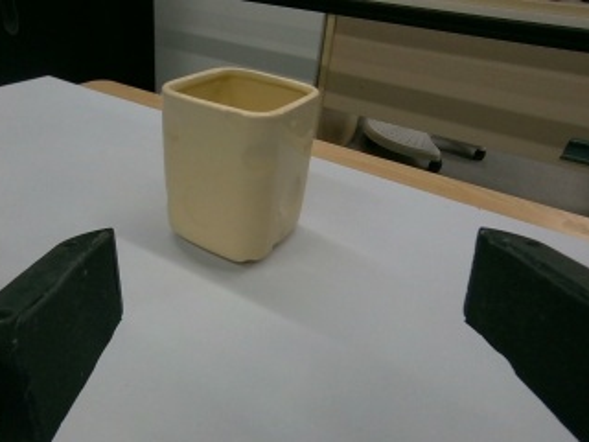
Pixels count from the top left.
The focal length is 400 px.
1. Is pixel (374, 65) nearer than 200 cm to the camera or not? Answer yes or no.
yes
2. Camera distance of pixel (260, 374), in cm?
20.7
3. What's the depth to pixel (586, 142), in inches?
48.7
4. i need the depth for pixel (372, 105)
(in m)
1.461
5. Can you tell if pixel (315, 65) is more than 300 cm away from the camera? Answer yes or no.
no
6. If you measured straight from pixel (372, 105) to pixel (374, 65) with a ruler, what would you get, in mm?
141
